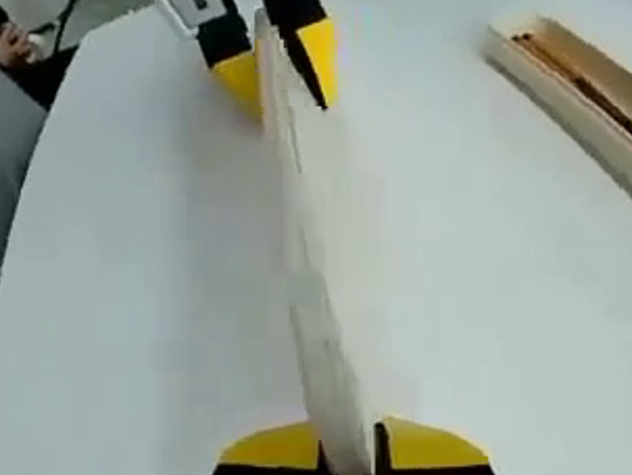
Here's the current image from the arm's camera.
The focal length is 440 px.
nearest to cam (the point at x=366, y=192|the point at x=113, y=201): the point at x=366, y=192
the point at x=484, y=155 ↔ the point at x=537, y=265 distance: 2.6 in
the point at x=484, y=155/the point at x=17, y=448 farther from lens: the point at x=484, y=155
